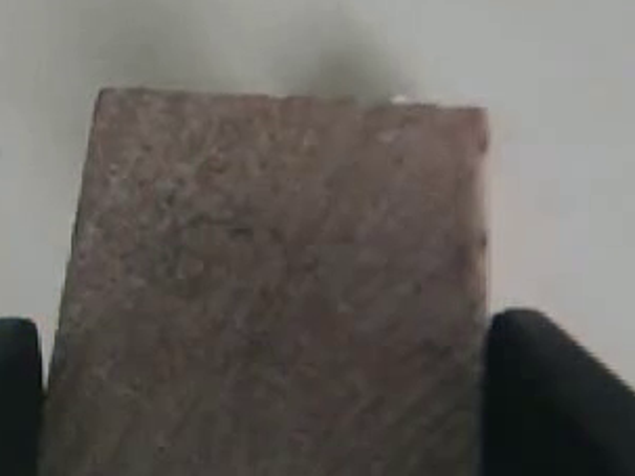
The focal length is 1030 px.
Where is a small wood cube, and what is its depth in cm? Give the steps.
Pixel: (265, 365)
Opposite edges: (61, 306), (483, 329)
Size in pixels = √((483 − 61)² + (329 − 306)²) = 423 px
Actual size ≈ 4.6 cm
Depth = focal length × actual size / size in pixels = 1030 × 4.6 / 423 = 11.2 cm
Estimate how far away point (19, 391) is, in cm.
10.8
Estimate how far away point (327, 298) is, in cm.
11.0
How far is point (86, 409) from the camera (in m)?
0.111
